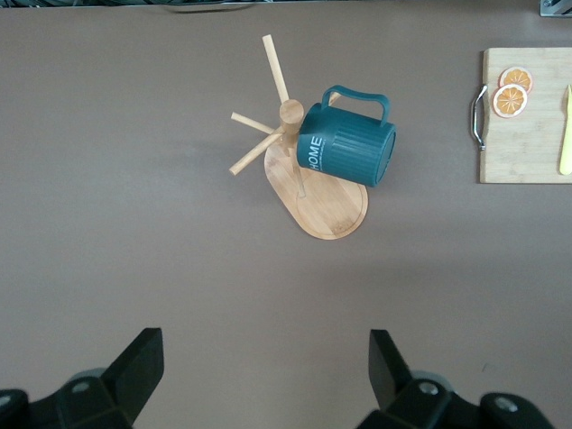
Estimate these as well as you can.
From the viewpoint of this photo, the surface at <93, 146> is 63.4 centimetres away.
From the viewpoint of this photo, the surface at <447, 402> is 10.0 centimetres away.
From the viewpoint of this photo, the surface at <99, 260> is 64.3 centimetres away.
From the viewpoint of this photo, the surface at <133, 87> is 63.0 centimetres away.
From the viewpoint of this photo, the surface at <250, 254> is 64.5 centimetres away.
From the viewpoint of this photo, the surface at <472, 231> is 64.5 centimetres away.
